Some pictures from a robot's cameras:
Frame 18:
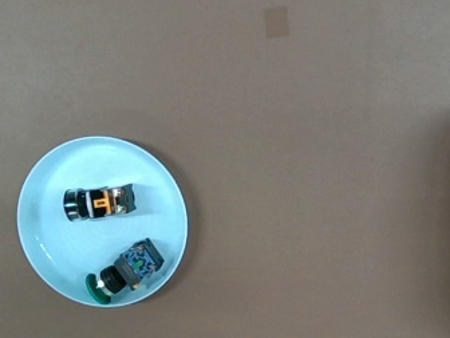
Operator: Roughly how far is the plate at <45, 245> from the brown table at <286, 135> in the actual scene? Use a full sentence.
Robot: The vector from the plate at <45, 245> to the brown table at <286, 135> has a length of 28.9 centimetres.
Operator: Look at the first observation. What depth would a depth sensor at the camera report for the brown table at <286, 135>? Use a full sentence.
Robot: The distance between the lens and the brown table at <286, 135> is 54.4 centimetres.
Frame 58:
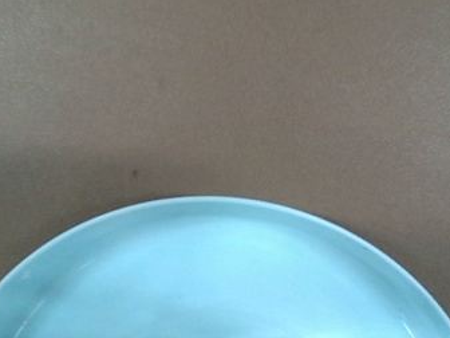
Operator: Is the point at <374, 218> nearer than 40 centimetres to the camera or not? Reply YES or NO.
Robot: YES.
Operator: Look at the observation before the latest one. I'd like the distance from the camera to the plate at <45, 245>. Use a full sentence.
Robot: Seen from the camera, the plate at <45, 245> lies at a depth of 58.0 centimetres.
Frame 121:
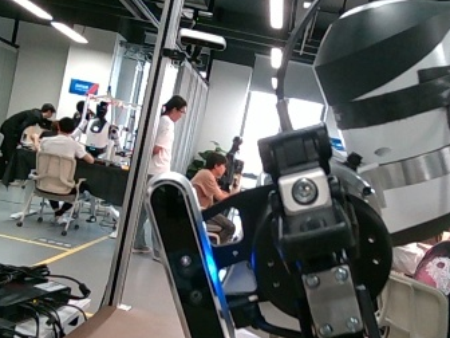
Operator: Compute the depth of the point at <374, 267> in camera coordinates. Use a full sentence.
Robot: The distance between the lens and the point at <374, 267> is 33.6 centimetres.
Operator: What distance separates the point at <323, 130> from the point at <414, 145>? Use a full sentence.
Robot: The segment joining the point at <323, 130> and the point at <414, 145> has a length of 10.7 centimetres.
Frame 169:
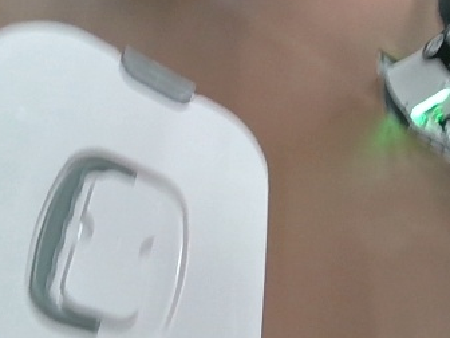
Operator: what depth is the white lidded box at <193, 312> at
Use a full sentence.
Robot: The image puts the white lidded box at <193, 312> at a depth of 34.5 centimetres.
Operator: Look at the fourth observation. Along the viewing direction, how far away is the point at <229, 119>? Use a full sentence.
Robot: From the lens, the point at <229, 119> is about 47.8 centimetres away.
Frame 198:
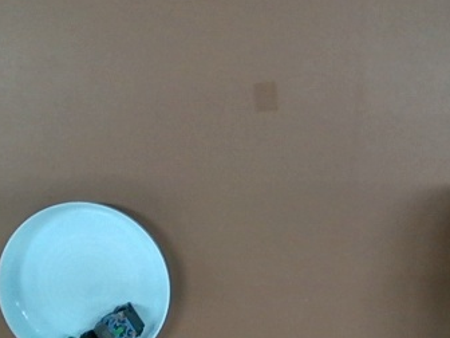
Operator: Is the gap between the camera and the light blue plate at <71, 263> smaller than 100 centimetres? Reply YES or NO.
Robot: YES.
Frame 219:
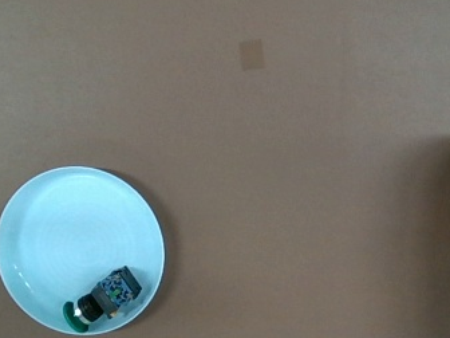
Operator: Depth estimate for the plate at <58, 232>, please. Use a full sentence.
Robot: The estimated depth of the plate at <58, 232> from the camera is 57.8 centimetres.
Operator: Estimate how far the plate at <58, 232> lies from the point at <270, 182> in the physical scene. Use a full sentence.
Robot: The straight-line distance between the point at <270, 182> and the plate at <58, 232> is 24.1 centimetres.
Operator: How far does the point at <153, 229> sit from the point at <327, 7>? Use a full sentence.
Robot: Taking depth into account, the point at <327, 7> and the point at <153, 229> are 29.6 centimetres apart.
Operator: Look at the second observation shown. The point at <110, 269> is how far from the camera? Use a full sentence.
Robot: Looking through the camera, the point at <110, 269> is about 17.9 centimetres away.
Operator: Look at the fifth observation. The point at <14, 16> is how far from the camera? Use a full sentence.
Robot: The point at <14, 16> lies at roughly 55.4 centimetres from the camera.
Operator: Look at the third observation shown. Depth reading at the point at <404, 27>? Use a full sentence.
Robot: The estimated depth of the point at <404, 27> from the camera is 38.3 centimetres.
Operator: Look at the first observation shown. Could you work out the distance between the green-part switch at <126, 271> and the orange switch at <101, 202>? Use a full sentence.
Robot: The distance from the green-part switch at <126, 271> to the orange switch at <101, 202> is 7.8 centimetres.
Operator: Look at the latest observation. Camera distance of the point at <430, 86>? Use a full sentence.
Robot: The distance between the camera and the point at <430, 86> comes out to 52.9 centimetres.
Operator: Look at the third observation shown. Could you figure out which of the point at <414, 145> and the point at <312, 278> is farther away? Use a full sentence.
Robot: Of the two, the point at <414, 145> and the point at <312, 278>, the farther is the point at <414, 145>.
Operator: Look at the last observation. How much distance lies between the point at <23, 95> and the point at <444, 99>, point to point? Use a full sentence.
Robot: In the real scene, the point at <23, 95> and the point at <444, 99> are separated by 44.5 centimetres, point to point.
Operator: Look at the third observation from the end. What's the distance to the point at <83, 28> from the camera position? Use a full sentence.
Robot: By my estimate, the point at <83, 28> is 63.7 centimetres from the camera.
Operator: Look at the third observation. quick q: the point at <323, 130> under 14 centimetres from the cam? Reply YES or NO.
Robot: NO.
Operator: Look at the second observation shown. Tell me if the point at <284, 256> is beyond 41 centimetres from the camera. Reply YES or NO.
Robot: NO.
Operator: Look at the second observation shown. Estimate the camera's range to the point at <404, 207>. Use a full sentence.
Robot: The image puts the point at <404, 207> at a depth of 17.5 centimetres.
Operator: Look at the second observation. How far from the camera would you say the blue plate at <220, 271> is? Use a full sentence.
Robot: Looking through the camera, the blue plate at <220, 271> is about 17.8 centimetres away.
